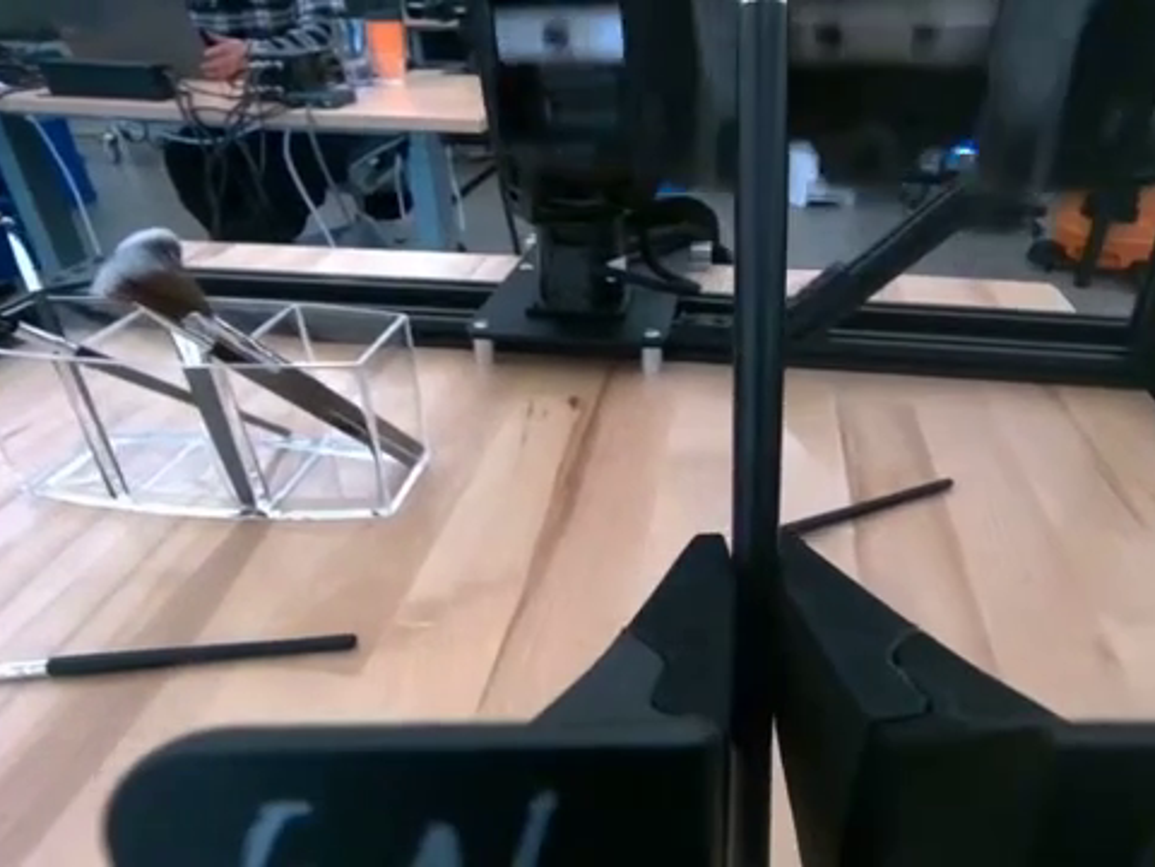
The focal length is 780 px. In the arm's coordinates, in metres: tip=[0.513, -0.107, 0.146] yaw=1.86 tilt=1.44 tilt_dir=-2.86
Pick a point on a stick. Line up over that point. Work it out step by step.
Stick: at (751, 290)
Where the gripper would land: (749, 576)
Gap right in the image ≈ -0.004 m
Gap up in the image ≈ -0.005 m (measured parallel to the ground, though from here the point appears above the landing spot)
Image right, in the arm's axes = (cos(yaw), sin(yaw)) = (cos(1.86), sin(1.86)) = (-0.285, 0.958)
Image up, in the arm's axes = (-sin(yaw), cos(yaw)) = (-0.958, -0.285)
Move = gap right × image right + gap up × image up = -0.004 × (-0.285, 0.958) + (-0.005) × (-0.958, -0.285) = (0.006, -0.002) m
Goal = tip + move = (0.513, -0.107) + (0.006, -0.002) = (0.519, -0.109) m
Distance to move = √(0.006² + (-0.002)²) = 0.006 m
Lined up to begin with (within 0.02 m)? 0.006 < 0.02, so yes
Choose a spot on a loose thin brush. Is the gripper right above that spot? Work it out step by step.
Loose thin brush: at (155, 656)
Where the gripper would land: (749, 576)
Gap right in the image ≈ -0.194 m
Gap up in the image ≈ 0.124 m (measured parallel to the ground, though from here the point appears below the landing spot)
Image right, in the arm's axes = (cos(yaw), sin(yaw)) = (cos(1.86), sin(1.86)) = (-0.285, 0.958)
Image up, in the arm's axes = (-sin(yaw), cos(yaw)) = (-0.958, -0.285)
Move = gap right × image right + gap up × image up = -0.194 × (-0.285, 0.958) + 0.124 × (-0.958, -0.285) = (-0.064, -0.221) m
Goal = tip + move = (0.513, -0.107) + (-0.064, -0.221) = (0.449, -0.328) m
Distance to move = √((-0.064)² + (-0.221)²) = 0.230 m
Lined up (within 0.02 m)? 0.230 ≥ 0.02, so no
